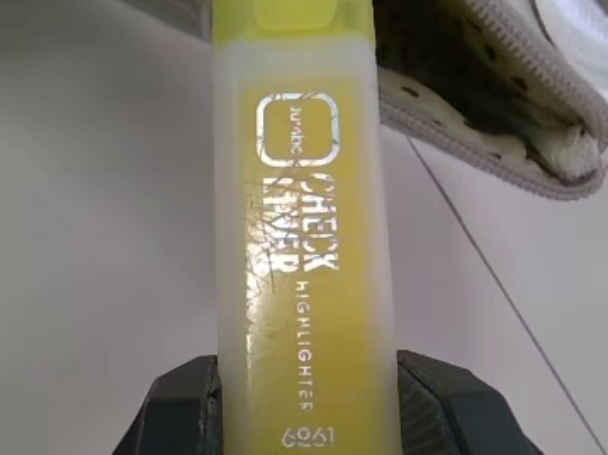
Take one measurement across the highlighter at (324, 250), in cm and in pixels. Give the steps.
Actual size ≈ 2.3 cm
Endpoints: (218, 255), (388, 248)
Size in pixels = √((388 - 218)² + (255 - 248)²) = 170 px
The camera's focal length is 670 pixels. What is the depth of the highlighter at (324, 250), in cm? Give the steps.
Depth = focal length · actual size / size in pixels = 670 · 2.3 / 170 = 9.1 cm
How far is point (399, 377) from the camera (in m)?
0.090
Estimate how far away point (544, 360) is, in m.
0.250
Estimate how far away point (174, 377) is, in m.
0.086
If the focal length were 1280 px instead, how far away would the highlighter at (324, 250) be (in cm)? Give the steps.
Depth = focal length · actual size / size in pixels = 1280 · 2.3 / 170 = 17.3 cm
